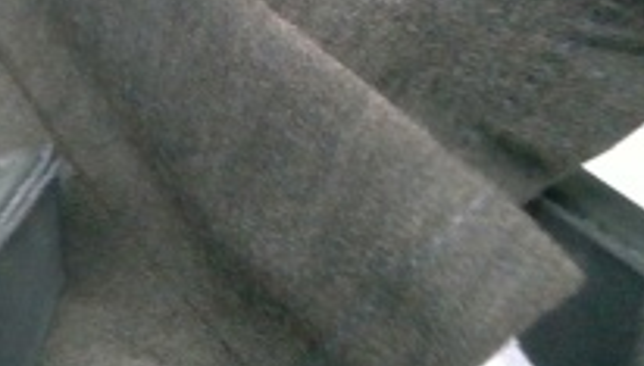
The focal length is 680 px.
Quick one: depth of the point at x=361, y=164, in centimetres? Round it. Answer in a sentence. From the viewpoint of this photo, the point at x=361, y=164 is 8 centimetres away.
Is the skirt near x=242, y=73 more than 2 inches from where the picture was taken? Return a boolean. true
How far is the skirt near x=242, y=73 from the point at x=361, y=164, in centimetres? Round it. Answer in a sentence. The vector from the skirt near x=242, y=73 to the point at x=361, y=164 has a length of 2 centimetres.
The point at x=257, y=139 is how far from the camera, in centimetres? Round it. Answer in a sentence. The point at x=257, y=139 is at a depth of 8 centimetres.
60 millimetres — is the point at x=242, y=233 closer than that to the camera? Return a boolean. false
